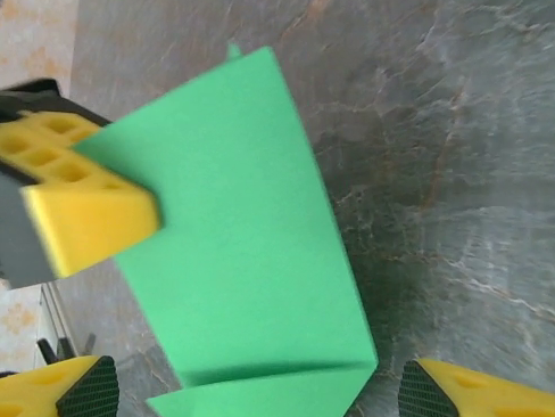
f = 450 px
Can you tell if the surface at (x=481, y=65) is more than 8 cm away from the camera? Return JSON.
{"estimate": true}
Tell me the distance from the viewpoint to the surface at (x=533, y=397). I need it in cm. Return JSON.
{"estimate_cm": 7.4}
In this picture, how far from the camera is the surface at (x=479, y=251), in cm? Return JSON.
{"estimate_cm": 12.8}
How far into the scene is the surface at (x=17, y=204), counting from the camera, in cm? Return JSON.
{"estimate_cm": 13.5}
